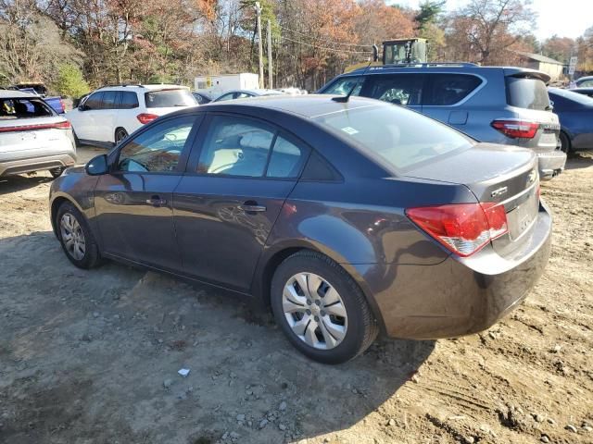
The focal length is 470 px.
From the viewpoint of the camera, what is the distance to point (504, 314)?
2523 millimetres

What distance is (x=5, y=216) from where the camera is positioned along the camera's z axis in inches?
251

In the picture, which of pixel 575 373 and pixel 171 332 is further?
pixel 171 332

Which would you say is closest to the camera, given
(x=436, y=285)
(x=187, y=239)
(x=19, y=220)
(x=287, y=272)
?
(x=436, y=285)

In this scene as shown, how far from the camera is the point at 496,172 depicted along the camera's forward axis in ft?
8.54

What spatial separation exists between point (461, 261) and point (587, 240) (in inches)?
133

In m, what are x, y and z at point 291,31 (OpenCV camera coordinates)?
(-0.58, -21.63, 53.44)

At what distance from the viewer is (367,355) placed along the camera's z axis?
118 inches

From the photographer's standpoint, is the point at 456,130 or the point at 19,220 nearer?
the point at 456,130

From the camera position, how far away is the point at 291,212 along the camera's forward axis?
2.76 meters

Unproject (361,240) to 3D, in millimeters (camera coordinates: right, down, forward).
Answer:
(349, 97, 2516)

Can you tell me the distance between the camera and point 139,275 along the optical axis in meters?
4.36

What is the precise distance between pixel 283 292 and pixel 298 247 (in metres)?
0.34

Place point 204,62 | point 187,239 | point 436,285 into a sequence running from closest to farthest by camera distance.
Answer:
point 436,285 < point 187,239 < point 204,62

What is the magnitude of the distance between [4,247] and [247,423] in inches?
161

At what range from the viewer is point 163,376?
2908mm

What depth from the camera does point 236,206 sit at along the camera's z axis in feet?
9.96

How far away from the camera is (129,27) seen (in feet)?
109

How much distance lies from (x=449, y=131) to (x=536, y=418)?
1979 mm

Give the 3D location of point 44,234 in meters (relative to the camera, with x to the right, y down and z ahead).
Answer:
(-3.00, 0.15, 5.61)

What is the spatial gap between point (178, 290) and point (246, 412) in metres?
1.68

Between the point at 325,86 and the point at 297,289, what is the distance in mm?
5377

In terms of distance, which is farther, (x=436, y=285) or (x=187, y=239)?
(x=187, y=239)
